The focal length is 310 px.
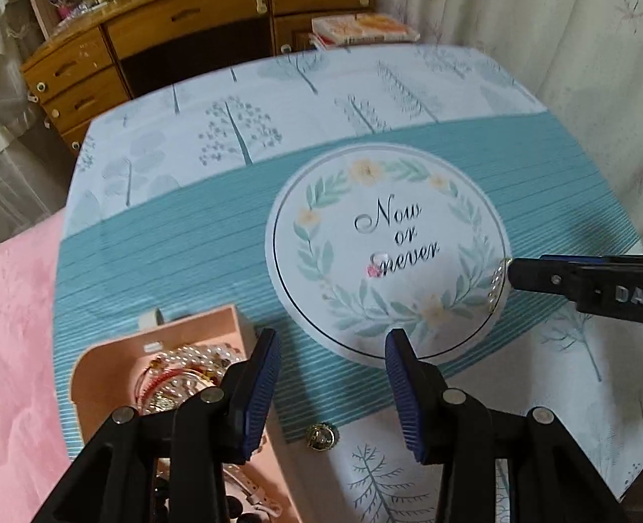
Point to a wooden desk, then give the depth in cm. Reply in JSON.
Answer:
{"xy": [181, 27], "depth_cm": 62.5}

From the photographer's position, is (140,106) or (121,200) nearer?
(121,200)

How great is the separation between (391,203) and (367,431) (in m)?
0.176

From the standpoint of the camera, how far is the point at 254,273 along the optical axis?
222 mm

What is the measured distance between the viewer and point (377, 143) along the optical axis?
0.918 feet

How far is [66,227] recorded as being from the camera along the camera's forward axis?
24.5 centimetres

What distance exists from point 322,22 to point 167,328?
0.817 m

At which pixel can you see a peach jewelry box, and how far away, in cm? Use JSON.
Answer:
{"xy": [211, 322], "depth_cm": 16.8}

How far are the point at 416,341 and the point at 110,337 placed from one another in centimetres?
23.4

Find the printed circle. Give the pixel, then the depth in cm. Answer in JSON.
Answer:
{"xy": [391, 252], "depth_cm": 22.8}

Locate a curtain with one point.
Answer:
(555, 22)

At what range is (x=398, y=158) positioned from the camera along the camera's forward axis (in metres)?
0.272

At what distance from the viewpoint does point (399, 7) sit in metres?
0.673

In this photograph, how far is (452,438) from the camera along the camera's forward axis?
0.208ft

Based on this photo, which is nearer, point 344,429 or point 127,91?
point 344,429

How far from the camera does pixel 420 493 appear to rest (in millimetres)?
152

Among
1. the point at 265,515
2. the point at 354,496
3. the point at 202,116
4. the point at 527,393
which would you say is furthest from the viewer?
the point at 202,116

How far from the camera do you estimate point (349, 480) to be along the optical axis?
15.9cm

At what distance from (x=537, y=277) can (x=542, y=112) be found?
0.359 metres

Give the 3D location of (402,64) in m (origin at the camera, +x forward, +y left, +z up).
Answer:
(0.354, -0.111, 0.274)

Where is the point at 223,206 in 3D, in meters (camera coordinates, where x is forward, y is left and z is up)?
(0.248, 0.083, 0.046)
